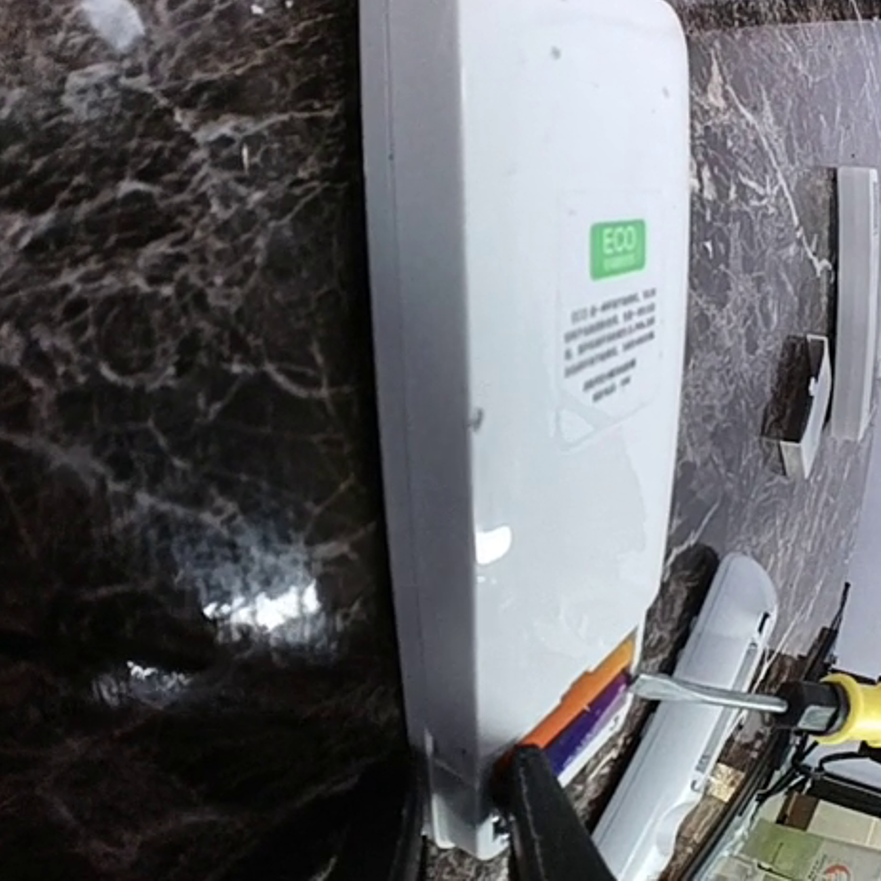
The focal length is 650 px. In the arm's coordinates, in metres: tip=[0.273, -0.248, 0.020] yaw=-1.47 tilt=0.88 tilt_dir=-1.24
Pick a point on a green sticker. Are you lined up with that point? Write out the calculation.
Green sticker: at (617, 242)
Where the gripper would land if lowered vertically: (427, 750)
Gap right in the image ≈ 0.016 m
Gap up in the image ≈ 0.079 m
Image right, in the arm's axes = (cos(yaw), sin(yaw)) = (cos(-1.47), sin(-1.47)) = (0.101, -0.995)
Image up, in the arm's axes = (-sin(yaw), cos(yaw)) = (0.995, 0.101)
Move = gap right × image right + gap up × image up = 0.016 × (0.101, -0.995) + 0.079 × (0.995, 0.101) = (0.080, -0.008) m
New position = tip + move = (0.273, -0.248) + (0.080, -0.008) = (0.353, -0.256) m
Distance to move = √(0.080² + (-0.008)²) = 0.080 m
Lined up (within 0.02 m)? 0.080 ≥ 0.02, so no
